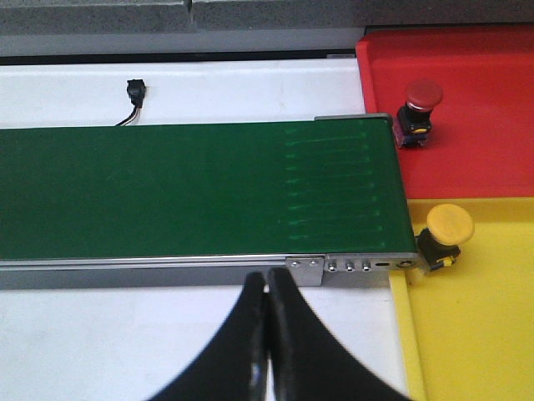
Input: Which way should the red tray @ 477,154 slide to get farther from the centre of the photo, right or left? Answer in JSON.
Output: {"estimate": "right"}
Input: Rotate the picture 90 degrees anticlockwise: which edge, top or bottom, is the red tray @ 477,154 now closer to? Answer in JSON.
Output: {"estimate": "top"}
